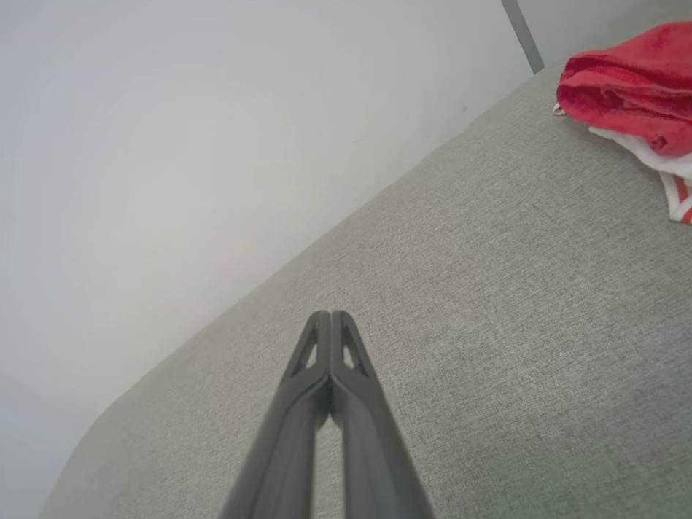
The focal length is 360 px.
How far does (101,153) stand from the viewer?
46.4 cm

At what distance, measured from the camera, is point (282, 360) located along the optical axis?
291 millimetres

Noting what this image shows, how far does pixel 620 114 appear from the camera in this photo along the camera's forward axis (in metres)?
0.205

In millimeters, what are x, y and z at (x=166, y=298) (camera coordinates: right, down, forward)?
(-292, 64, 571)

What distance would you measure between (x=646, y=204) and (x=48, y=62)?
23.53 inches

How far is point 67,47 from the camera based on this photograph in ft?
1.321

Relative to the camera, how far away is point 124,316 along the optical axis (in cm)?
57.1

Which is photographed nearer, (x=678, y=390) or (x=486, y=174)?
(x=678, y=390)

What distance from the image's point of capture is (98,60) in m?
0.417

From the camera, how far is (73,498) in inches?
15.35

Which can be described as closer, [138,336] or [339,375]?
[339,375]

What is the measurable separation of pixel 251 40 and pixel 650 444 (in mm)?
517

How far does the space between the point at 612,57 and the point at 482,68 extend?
1.107ft

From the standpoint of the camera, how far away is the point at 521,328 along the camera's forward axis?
182mm

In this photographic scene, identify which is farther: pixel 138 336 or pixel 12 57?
pixel 138 336

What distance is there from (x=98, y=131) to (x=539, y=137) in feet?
1.673

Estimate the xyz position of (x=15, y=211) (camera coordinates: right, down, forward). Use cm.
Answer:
(-47.5, -7.0, 48.1)

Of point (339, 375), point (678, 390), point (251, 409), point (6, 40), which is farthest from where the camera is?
point (6, 40)

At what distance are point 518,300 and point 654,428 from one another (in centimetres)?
7.7

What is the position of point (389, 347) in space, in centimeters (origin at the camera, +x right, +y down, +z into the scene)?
(2.6, 5.5, 22.6)

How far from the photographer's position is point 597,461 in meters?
0.132

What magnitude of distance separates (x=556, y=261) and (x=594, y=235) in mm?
23

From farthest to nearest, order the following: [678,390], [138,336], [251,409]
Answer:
1. [138,336]
2. [251,409]
3. [678,390]
